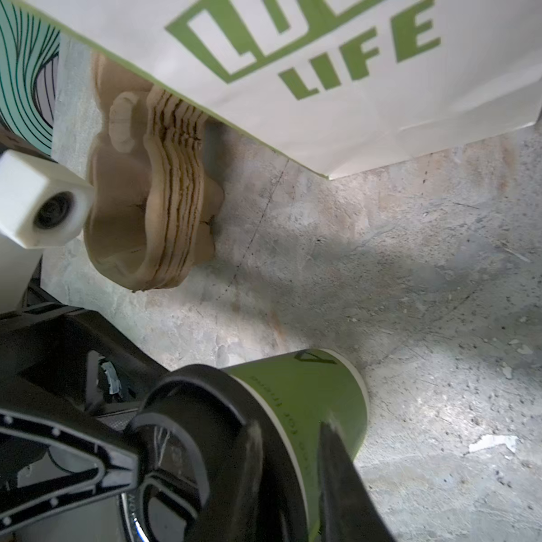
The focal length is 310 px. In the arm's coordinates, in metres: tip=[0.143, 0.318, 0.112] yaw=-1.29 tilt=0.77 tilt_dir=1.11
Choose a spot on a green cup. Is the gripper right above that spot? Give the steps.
Green cup: pixel (306, 386)
Going straight down, the gripper lands at: (389, 360)
Error right in the image ≈ -0.016 m
Error up in the image ≈ 0.001 m
Image right, in the arm's axes = (cos(yaw), sin(yaw)) = (cos(-1.29), sin(-1.29)) = (0.277, -0.961)
Image up, in the arm's axes = (-sin(yaw), cos(yaw)) = (0.961, 0.277)
Move = error right × image right + error up × image up = -0.016 × (0.277, -0.961) + 0.001 × (0.961, 0.277) = (-0.003, 0.016) m
Target = tip + move = (0.143, 0.318) + (-0.003, 0.016) = (0.140, 0.334) m
Distance to move = √((-0.003)² + 0.016²) = 0.016 m
Lined up (within 0.02 m)? 0.016 < 0.02, so yes
